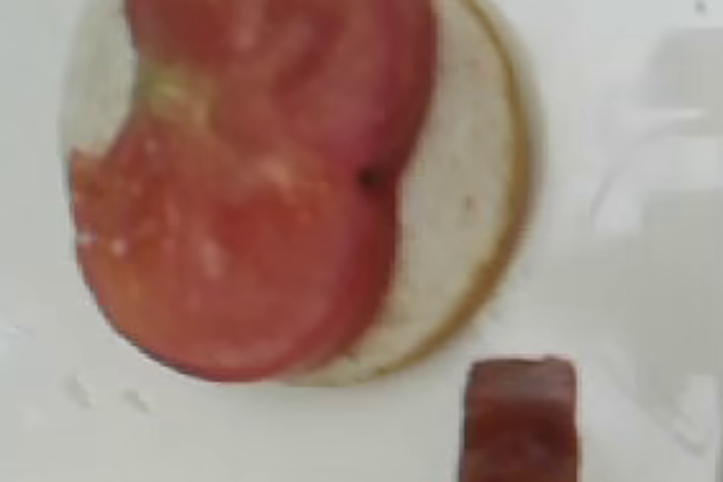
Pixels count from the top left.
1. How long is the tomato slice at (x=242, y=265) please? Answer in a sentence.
Along its longest axis, the tomato slice at (x=242, y=265) measures 0.06 m.
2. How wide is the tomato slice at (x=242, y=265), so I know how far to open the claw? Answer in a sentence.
To fit around the tomato slice at (x=242, y=265), the fingers should spread 0.04 m.
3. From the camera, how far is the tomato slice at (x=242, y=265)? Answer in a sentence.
The distance from the camera to the tomato slice at (x=242, y=265) comes out to 0.23 m.
